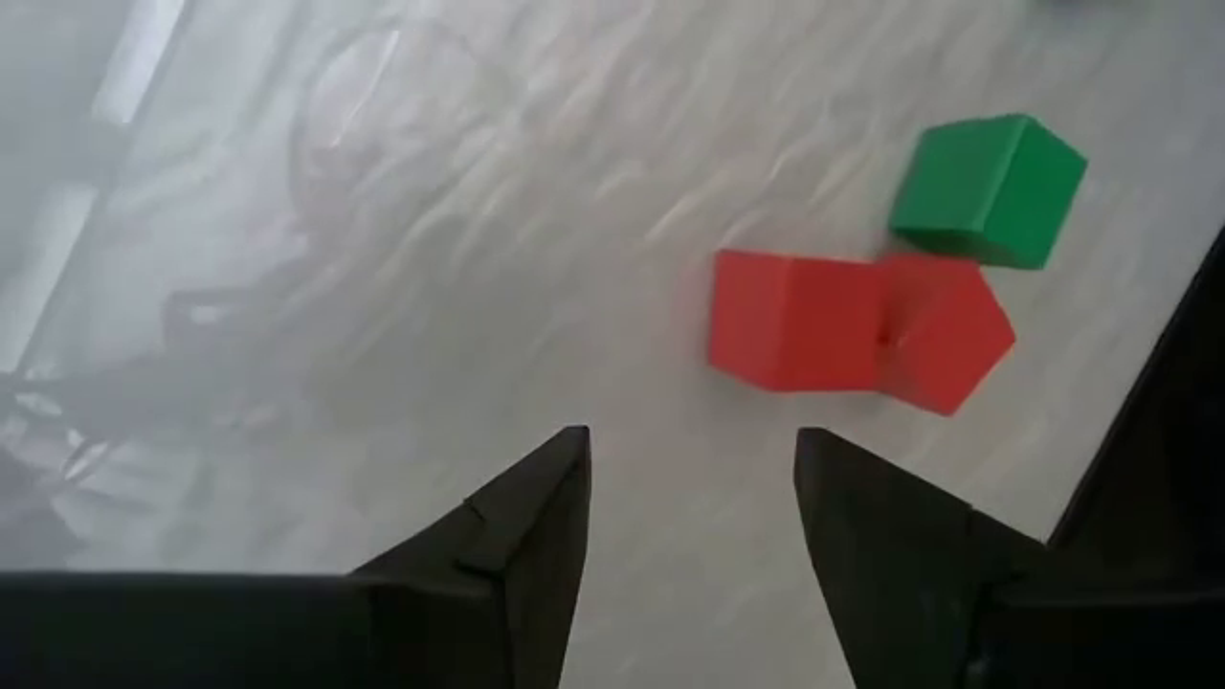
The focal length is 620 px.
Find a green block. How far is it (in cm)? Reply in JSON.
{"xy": [992, 178], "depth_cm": 15.0}
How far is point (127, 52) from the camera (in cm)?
11.0
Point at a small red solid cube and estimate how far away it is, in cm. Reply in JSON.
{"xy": [797, 314], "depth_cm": 13.9}
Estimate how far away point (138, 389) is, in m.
0.12
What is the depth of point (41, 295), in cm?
11.4
